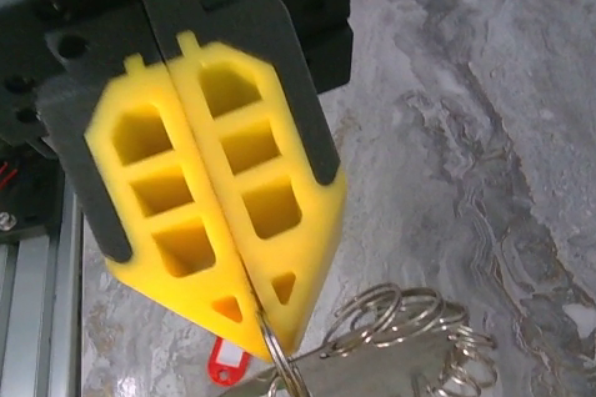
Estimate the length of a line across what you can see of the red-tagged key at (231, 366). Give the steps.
Physical size ≈ 2.2 cm
Opposite edges: (211, 358), (245, 372)
Apparent size = √((245 - 211)² + (372 - 358)²) = 37 px
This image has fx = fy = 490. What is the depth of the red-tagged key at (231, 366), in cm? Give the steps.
Distance = focal length · physical size / apparent size = 490 · 2.2 / 37 = 29.1 cm
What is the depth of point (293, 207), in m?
0.10
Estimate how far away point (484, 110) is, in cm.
38.7
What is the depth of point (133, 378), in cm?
28.2
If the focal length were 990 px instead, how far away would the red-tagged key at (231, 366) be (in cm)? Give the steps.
Distance = focal length · physical size / apparent size = 990 · 2.2 / 37 = 58.9 cm
